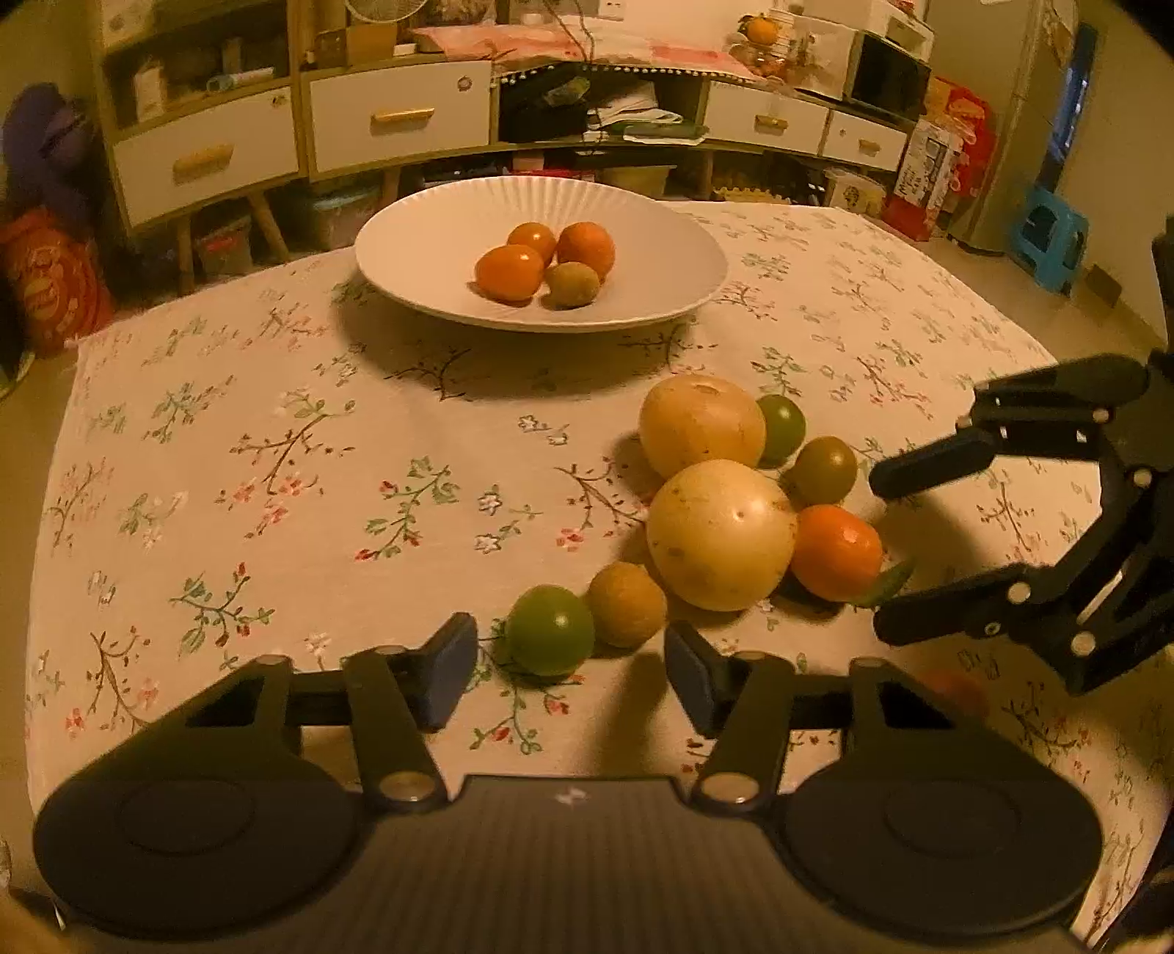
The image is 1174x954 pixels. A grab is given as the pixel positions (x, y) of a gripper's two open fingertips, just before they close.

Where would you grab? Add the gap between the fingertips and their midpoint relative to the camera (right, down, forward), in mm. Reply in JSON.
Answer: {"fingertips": [[553, 572], [618, 691]], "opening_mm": 46, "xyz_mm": [4, 40, 170]}

